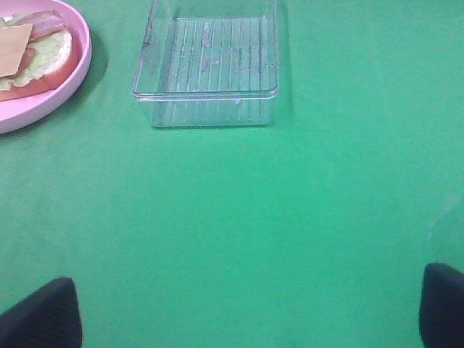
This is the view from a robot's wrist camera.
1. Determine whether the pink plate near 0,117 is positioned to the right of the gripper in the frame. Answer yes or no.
No
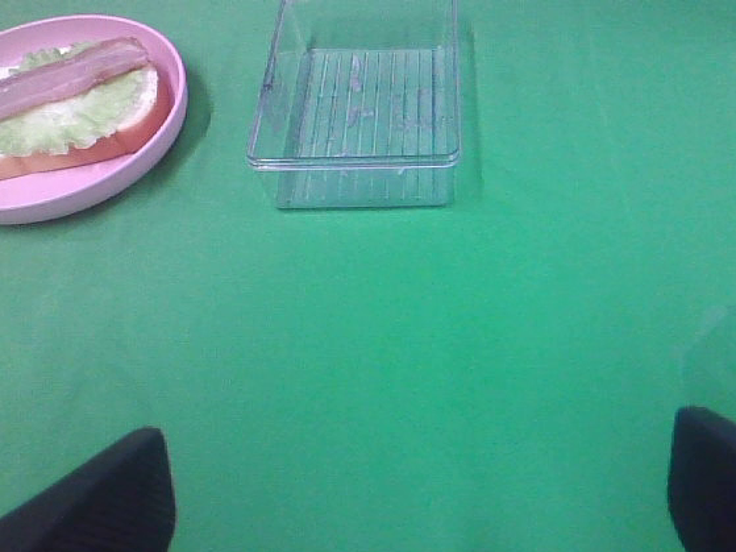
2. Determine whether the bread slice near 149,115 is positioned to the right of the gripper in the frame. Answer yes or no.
No
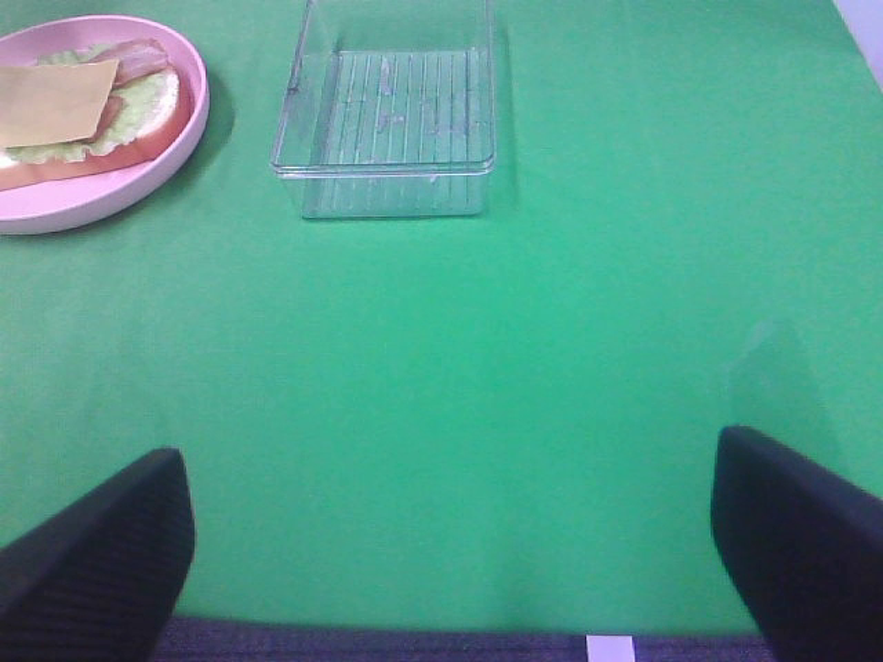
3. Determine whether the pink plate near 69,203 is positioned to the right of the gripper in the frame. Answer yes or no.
No
